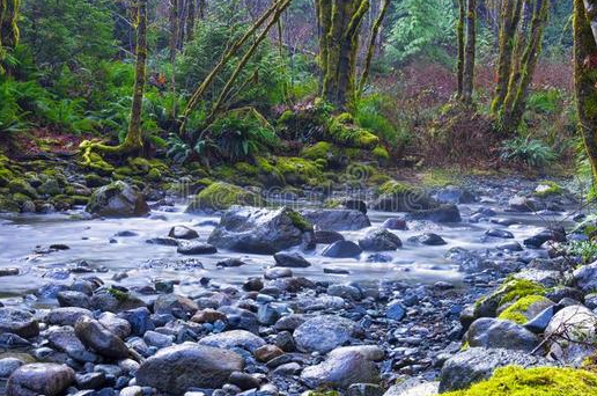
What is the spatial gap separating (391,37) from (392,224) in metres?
28.5

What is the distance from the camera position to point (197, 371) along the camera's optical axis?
4401mm

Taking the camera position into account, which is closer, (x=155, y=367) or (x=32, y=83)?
(x=155, y=367)

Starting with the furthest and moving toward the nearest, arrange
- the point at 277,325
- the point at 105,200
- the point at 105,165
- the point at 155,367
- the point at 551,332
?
1. the point at 105,165
2. the point at 105,200
3. the point at 277,325
4. the point at 155,367
5. the point at 551,332

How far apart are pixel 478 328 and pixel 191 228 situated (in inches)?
270

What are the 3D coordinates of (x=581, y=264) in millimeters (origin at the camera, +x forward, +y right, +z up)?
(6490, 2538, -597)

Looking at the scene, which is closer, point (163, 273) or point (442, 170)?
point (163, 273)

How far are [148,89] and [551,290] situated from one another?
48.6 ft

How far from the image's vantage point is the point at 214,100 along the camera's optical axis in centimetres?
1716

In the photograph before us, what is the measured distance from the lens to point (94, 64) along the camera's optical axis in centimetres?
1839

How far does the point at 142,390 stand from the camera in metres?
4.27

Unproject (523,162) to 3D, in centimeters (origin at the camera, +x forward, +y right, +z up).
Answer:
(1853, 577, 90)

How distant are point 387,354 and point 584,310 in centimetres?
156

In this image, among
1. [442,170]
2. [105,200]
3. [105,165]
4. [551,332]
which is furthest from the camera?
[442,170]

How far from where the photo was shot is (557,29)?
4171 centimetres

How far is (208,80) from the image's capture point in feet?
52.4

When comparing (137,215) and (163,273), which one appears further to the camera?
(137,215)

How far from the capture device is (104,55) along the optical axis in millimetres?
19479

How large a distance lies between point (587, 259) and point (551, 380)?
4299 millimetres

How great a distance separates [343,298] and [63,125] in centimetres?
1059

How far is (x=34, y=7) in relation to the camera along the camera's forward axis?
1796 cm

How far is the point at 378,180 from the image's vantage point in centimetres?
1624

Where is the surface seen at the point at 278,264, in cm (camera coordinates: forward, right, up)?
(862, -24, -79)
